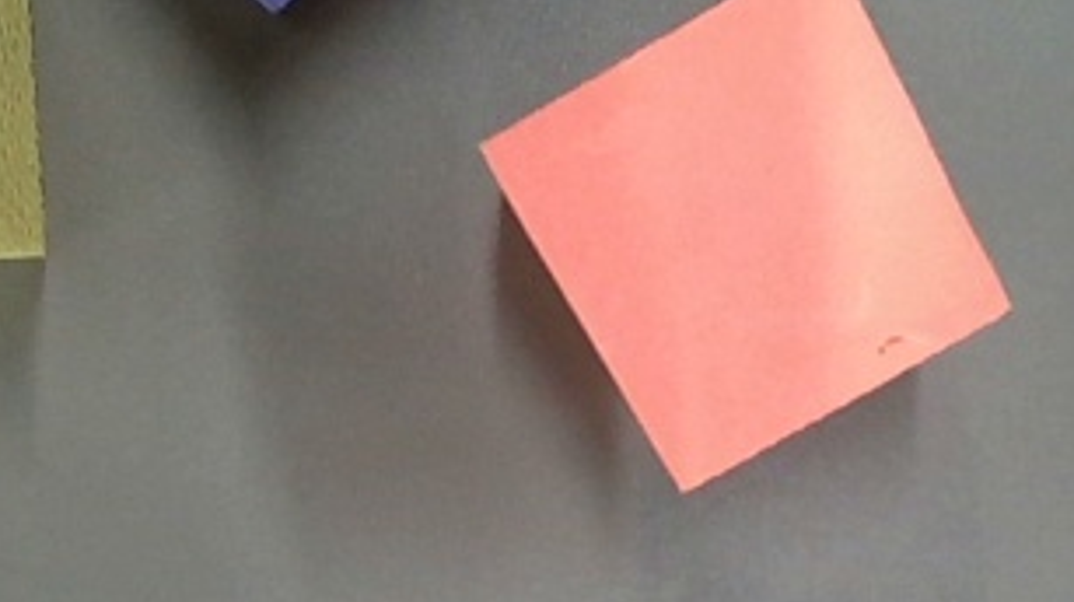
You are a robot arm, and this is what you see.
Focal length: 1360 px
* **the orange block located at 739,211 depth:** 20 centimetres
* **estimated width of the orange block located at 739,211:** 6 centimetres
